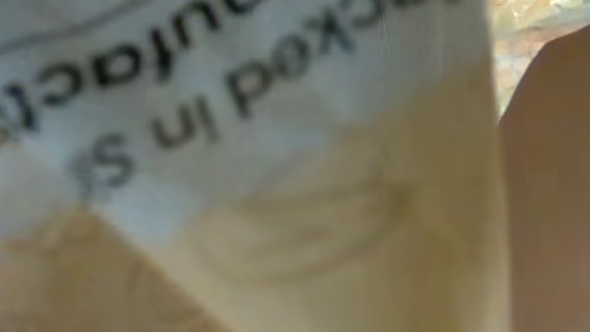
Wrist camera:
point (587, 236) depth value: 13.0in
viewer distance to point (579, 163): 13.2in
distance from camera to point (547, 152): 13.5in
camera depth of point (549, 154): 13.5in
point (578, 254) range from camera: 13.0in
